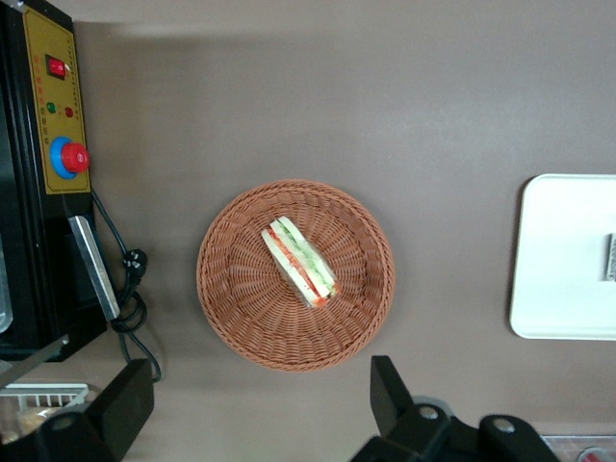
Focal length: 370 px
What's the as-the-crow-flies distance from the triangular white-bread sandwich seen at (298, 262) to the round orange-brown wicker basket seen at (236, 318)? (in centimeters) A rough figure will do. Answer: about 16 centimeters
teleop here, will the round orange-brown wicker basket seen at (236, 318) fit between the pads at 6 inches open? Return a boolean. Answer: false
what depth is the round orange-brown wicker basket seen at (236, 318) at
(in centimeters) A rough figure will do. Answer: about 59 centimeters
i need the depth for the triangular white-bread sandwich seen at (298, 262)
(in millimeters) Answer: about 513 millimeters
